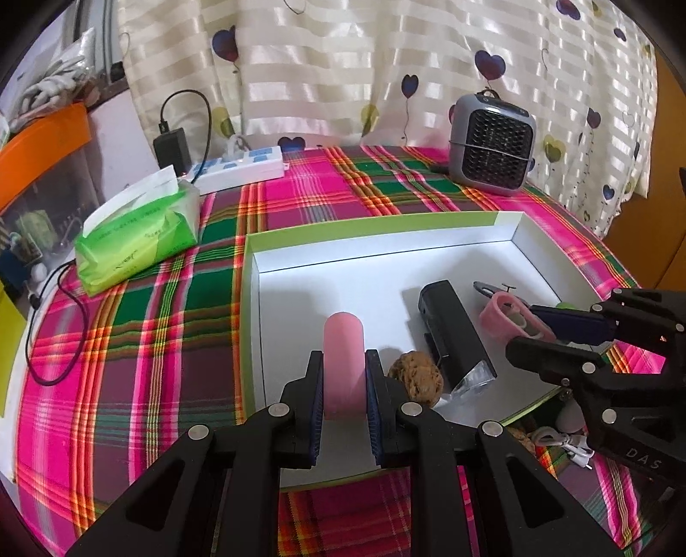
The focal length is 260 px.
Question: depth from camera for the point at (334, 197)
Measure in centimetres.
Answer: ~27.4 centimeters

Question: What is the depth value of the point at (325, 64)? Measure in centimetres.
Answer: ~28.5 centimeters

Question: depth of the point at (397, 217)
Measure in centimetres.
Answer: ~17.8 centimeters

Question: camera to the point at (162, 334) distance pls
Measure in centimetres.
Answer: ~14.9 centimeters

